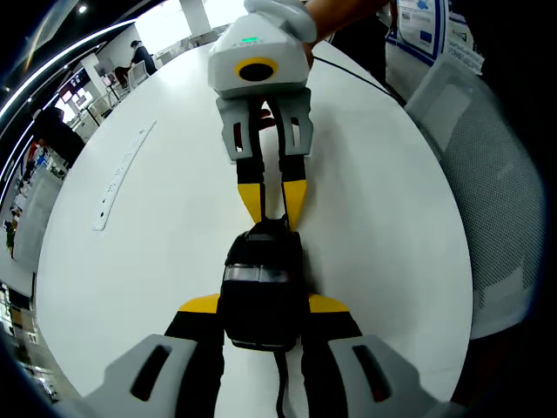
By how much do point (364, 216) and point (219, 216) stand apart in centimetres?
16.0

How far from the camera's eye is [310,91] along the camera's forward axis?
5.39 inches

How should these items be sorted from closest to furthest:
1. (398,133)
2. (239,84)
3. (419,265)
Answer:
(239,84)
(419,265)
(398,133)

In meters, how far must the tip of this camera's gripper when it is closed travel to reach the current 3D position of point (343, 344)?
0.064

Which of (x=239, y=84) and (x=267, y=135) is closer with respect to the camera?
(x=239, y=84)

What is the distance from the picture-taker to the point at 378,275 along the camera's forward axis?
5.95 inches

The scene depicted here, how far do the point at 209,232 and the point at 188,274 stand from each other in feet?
0.175

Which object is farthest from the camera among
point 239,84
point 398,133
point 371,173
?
point 398,133

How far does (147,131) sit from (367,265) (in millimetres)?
508

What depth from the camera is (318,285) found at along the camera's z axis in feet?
0.516

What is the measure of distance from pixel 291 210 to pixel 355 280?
91mm

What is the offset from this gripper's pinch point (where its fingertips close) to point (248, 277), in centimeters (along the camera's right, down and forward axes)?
(-1.4, -2.9, -3.3)

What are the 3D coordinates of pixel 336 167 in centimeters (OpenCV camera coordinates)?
(8.0, -5.7, 21.4)

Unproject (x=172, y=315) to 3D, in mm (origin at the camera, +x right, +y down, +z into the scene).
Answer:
(-107, 110, 156)

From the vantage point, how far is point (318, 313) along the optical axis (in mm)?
85

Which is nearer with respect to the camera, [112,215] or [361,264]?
[361,264]

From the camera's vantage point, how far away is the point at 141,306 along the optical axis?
0.531ft

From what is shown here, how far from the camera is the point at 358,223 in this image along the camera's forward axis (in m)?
0.178

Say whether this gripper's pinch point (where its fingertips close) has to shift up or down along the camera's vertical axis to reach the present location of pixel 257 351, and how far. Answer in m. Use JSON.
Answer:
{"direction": "down", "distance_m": 0.067}

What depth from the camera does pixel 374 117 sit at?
25.6cm

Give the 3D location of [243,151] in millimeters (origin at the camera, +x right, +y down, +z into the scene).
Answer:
(-26, -57, 159)

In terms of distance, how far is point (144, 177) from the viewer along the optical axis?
261 millimetres

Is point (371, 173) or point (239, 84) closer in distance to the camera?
point (239, 84)

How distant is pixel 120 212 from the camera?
0.772ft

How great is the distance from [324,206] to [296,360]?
15.8cm

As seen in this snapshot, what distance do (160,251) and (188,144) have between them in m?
0.183

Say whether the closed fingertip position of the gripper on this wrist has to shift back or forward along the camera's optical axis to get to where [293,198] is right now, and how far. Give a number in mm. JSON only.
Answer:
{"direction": "forward", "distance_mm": 49}
